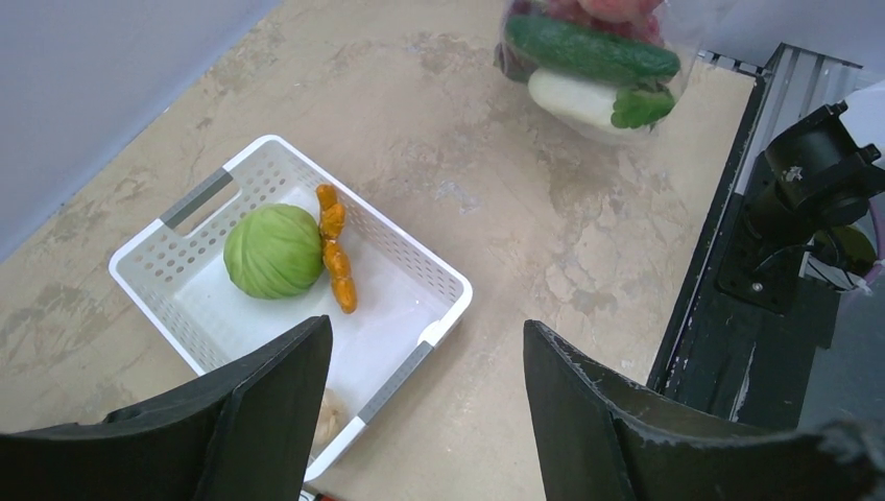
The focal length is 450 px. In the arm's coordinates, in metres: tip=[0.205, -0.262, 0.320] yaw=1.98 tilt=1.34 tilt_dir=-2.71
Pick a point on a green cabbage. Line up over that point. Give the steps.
Green cabbage: pixel (271, 245)
Spot straight below the gripper: (465, 437)
Error right in the picture ≈ -0.174 m
Error up in the picture ≈ 0.158 m
Picture right, in the arm's axes = (cos(yaw), sin(yaw)) = (cos(1.98), sin(1.98)) = (-0.398, 0.917)
Picture up, in the arm's axes = (-sin(yaw), cos(yaw)) = (-0.917, -0.398)
Move = error right × picture right + error up × picture up = -0.174 × (-0.398, 0.917) + 0.158 × (-0.917, -0.398) = (-0.076, -0.222) m
Goal = tip + move = (0.205, -0.262) + (-0.076, -0.222) = (0.129, -0.484) m
Length of the move = √((-0.076)² + (-0.222)²) = 0.235 m
Lined up to begin with (within 0.02 m)? 0.235 ≥ 0.02, so no
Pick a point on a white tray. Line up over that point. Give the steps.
White tray: pixel (216, 324)
Spot straight below the gripper: (465, 437)
Error right in the picture ≈ -0.262 m
Error up in the picture ≈ 0.112 m
Picture right, in the arm's axes = (cos(yaw), sin(yaw)) = (cos(1.98), sin(1.98)) = (-0.398, 0.917)
Picture up, in the arm's axes = (-sin(yaw), cos(yaw)) = (-0.917, -0.398)
Move = error right × picture right + error up × picture up = -0.262 × (-0.398, 0.917) + 0.112 × (-0.917, -0.398) = (0.002, -0.285) m
Goal = tip + move = (0.205, -0.262) + (0.002, -0.285) = (0.207, -0.547) m
Length of the move = √(0.002² + (-0.285)²) = 0.285 m
Lined up to begin with (within 0.02 m)? 0.285 ≥ 0.02, so no
